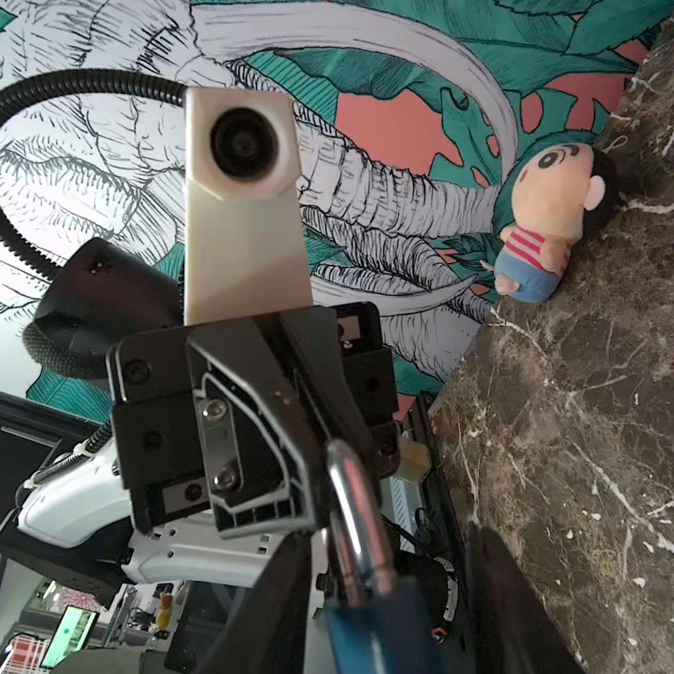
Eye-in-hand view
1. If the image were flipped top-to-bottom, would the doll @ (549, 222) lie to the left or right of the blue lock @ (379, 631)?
Right
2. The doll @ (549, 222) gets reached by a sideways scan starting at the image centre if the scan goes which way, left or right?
Right
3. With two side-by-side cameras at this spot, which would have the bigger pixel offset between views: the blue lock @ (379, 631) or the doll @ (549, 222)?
The blue lock
